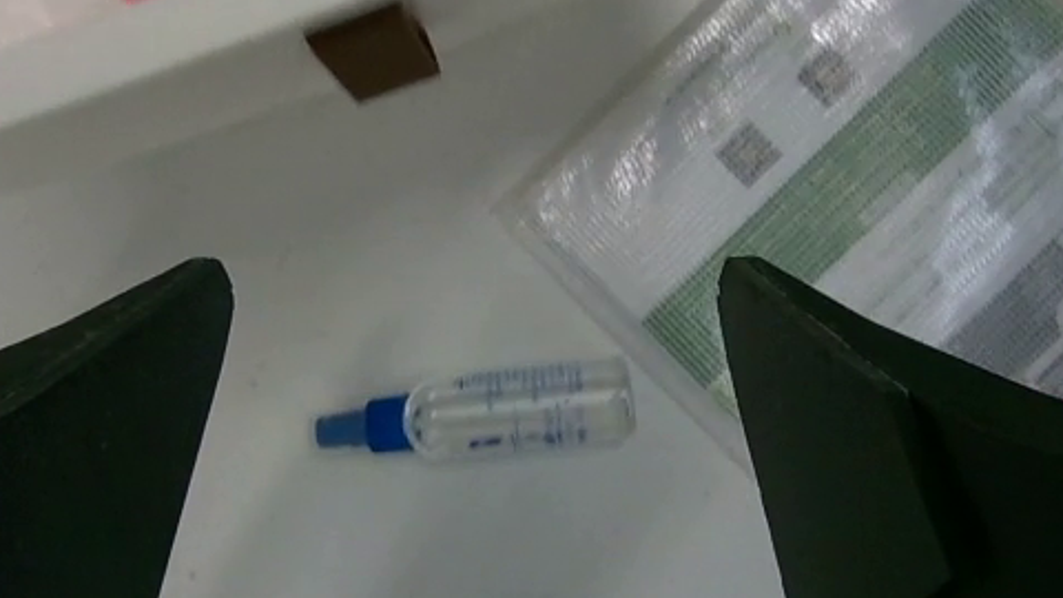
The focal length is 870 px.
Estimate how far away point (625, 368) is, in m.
0.351
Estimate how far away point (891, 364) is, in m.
0.093
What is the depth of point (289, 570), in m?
0.363
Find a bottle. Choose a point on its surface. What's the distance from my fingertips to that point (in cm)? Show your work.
Where the fingertips would meet: pixel (470, 275), depth ≈ 14.9 cm
Bottle: pixel (488, 413), depth ≈ 34.8 cm
Forward = object depth - fingertip depth = 34.8 - 14.9 = 19.9 cm
Right of the fingertips ≈ -0.1 cm
Down from the fingertips ≈ 7.7 cm
Distance = sqrt(forward^2 + right^2 + down^2) = sqrt(19.9^2 + (-0.1)^2 + 7.7^2) = 21.3 cm
